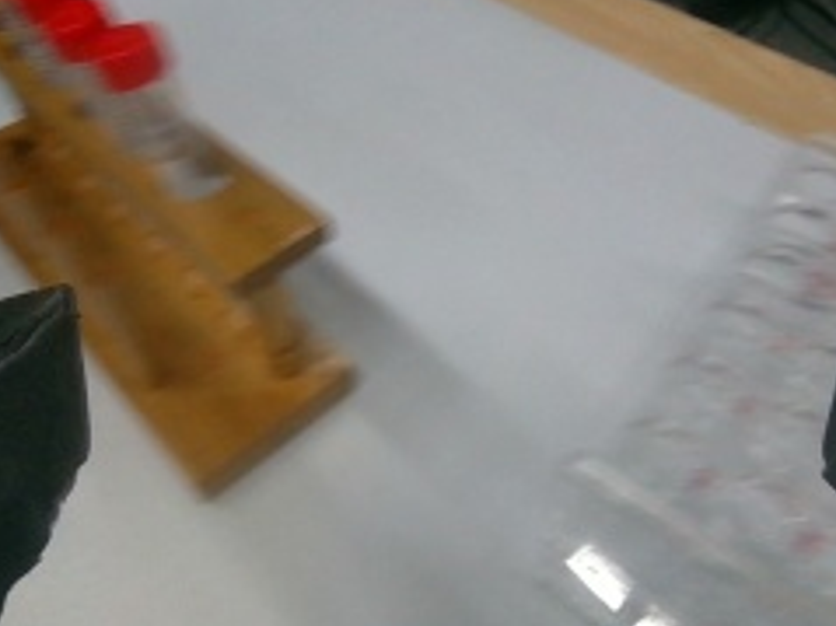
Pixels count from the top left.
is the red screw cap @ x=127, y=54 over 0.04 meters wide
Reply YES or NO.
NO
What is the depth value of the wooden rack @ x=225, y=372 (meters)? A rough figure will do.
Around 0.27 meters.
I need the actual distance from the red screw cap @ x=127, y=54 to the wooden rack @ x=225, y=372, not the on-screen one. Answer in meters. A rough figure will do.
About 0.12 meters.
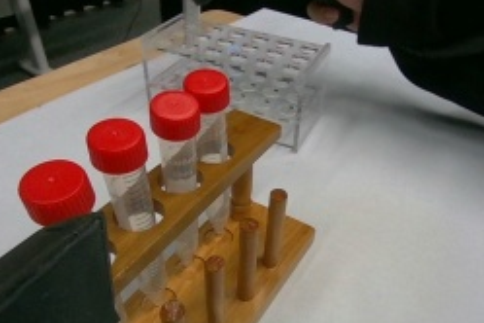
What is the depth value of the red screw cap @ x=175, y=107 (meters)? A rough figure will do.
Around 0.17 meters.
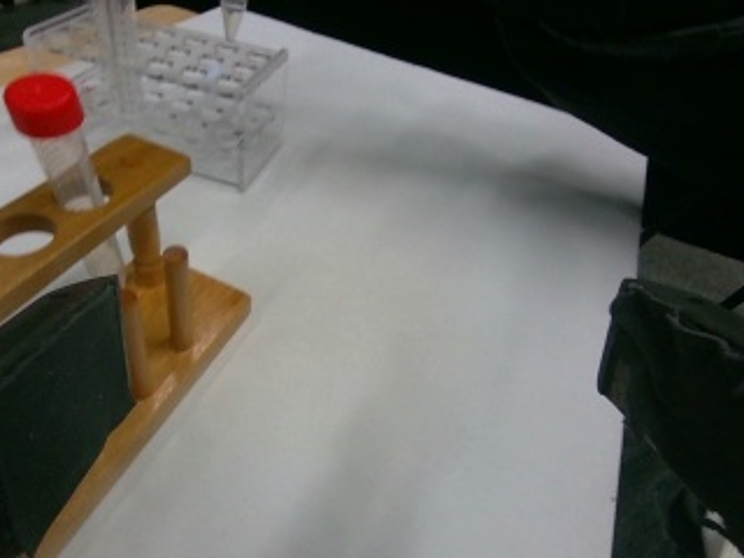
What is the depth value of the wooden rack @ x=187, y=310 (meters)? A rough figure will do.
Around 0.21 meters.
